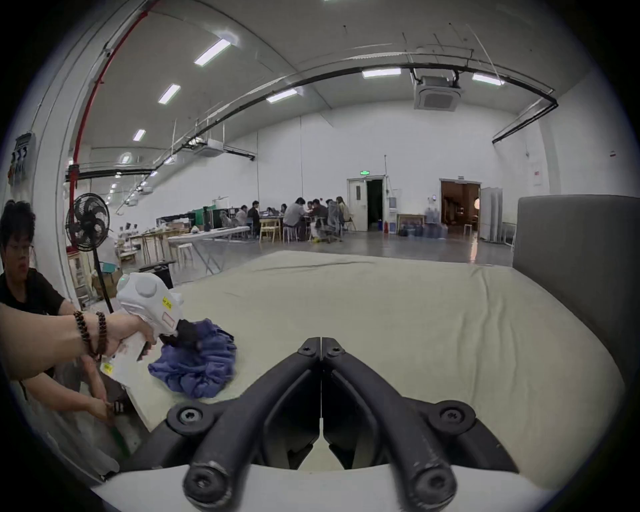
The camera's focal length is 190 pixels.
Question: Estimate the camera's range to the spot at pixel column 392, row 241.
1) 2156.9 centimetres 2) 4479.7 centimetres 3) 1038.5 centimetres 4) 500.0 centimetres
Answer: 4

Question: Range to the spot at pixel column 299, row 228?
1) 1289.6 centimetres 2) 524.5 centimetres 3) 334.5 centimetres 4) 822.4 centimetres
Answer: 2

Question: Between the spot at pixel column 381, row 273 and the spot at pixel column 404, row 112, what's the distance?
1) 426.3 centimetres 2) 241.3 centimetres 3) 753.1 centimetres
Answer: 3

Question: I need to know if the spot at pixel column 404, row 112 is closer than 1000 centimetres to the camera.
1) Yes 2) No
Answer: 1

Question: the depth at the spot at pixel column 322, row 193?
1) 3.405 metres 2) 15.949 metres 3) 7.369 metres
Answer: 3

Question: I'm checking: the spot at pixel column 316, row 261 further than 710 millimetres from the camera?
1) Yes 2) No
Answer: 1

